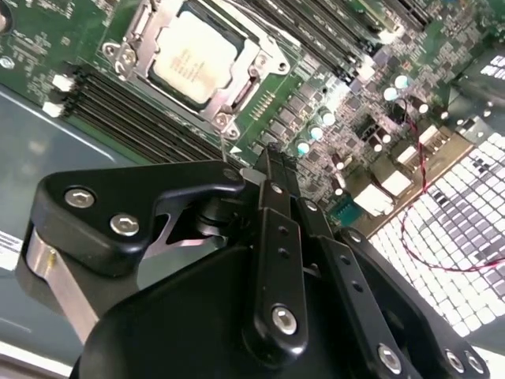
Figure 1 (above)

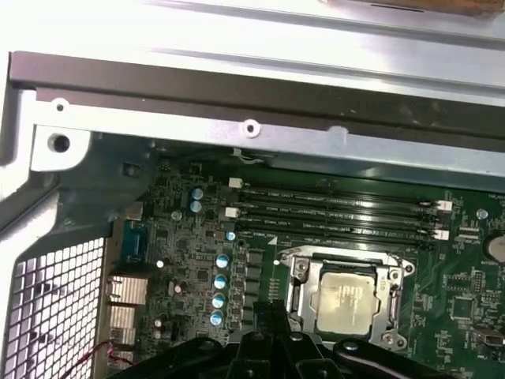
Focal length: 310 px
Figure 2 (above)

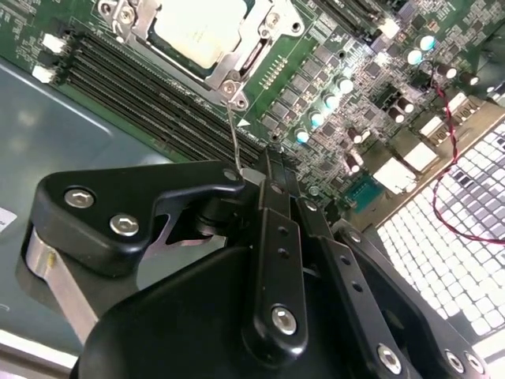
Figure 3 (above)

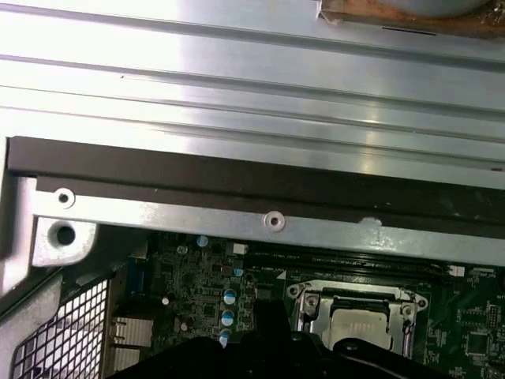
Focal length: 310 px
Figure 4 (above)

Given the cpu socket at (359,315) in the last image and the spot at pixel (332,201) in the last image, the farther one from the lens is the cpu socket at (359,315) in the last image.
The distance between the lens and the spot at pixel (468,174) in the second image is 3.4 inches.
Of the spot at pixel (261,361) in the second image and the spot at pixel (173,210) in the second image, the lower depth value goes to the spot at pixel (261,361) in the second image.
